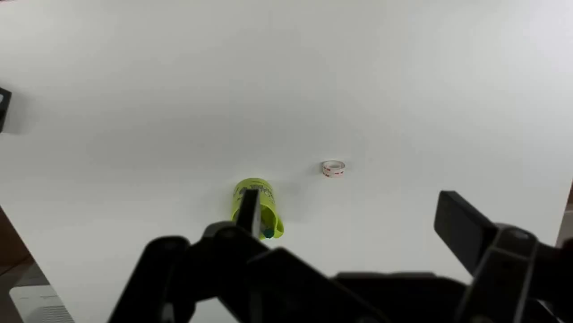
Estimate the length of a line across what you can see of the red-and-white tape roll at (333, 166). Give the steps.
True size: about 4.3 cm
Edges: (322, 168), (344, 168)
Size in the image = 344 - 322 = 22 px
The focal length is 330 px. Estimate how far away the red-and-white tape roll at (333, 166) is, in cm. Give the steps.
Depth = focal length * true size / size in the image = 330 * 4.3 / 22 = 64.5 cm
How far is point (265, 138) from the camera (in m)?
0.63
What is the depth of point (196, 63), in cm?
55.6
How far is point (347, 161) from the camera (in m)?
0.67
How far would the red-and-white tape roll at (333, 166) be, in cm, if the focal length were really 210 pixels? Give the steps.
Depth = focal length * true size / size in the image = 210 * 4.3 / 22 = 41.0 cm
